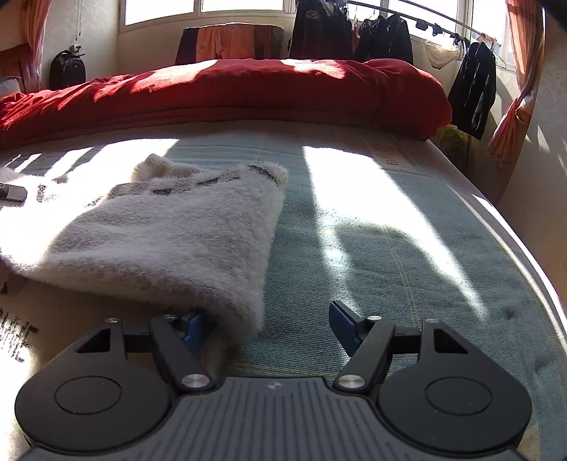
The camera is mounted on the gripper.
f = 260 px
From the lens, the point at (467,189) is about 0.410 m away.
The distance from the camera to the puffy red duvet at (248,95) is 0.541 m.
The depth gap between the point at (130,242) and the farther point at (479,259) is 0.103 m.
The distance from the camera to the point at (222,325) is 0.134 m.
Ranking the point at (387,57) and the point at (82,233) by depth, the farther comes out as the point at (387,57).
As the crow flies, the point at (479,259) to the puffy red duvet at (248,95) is 0.557 m.
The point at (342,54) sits 1.247 m from the camera.
